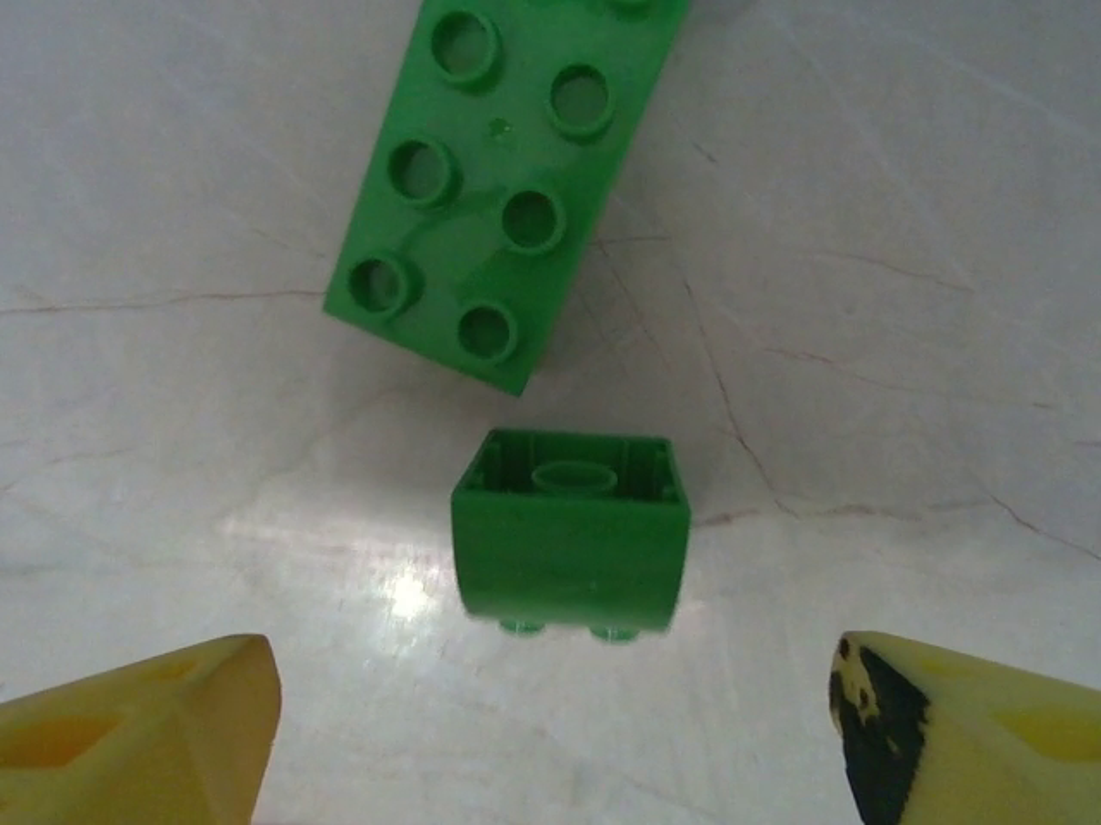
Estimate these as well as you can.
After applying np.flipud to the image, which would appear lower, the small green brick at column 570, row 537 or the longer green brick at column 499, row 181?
the longer green brick
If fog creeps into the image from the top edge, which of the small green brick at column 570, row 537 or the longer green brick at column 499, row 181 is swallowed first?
the longer green brick
